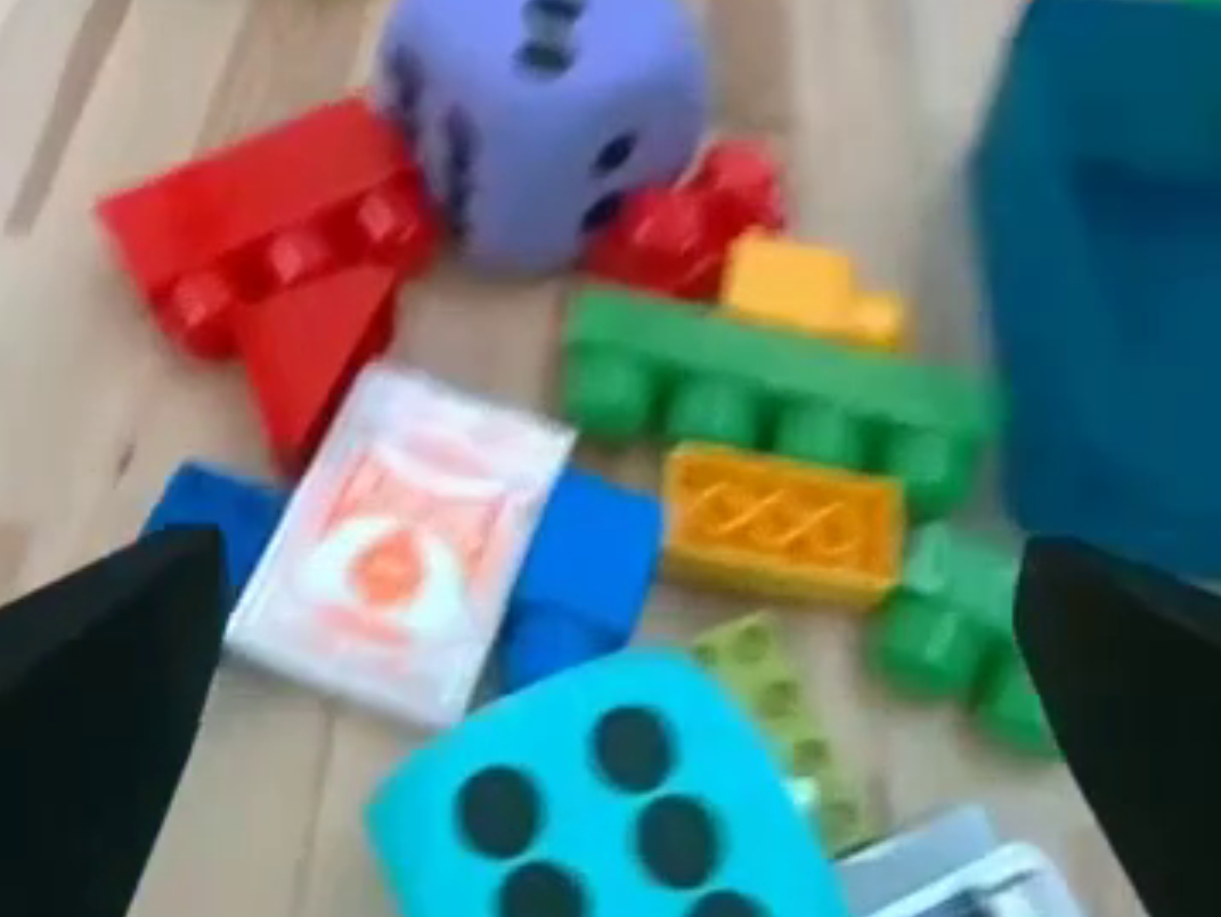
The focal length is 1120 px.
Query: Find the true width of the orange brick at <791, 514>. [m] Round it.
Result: About 0.04 m.
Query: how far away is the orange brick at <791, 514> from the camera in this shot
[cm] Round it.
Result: About 31 cm.
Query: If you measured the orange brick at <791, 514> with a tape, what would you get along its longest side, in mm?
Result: About 67 mm.
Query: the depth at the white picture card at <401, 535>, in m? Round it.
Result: About 0.31 m.
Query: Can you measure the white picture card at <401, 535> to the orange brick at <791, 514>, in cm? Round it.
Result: About 11 cm.
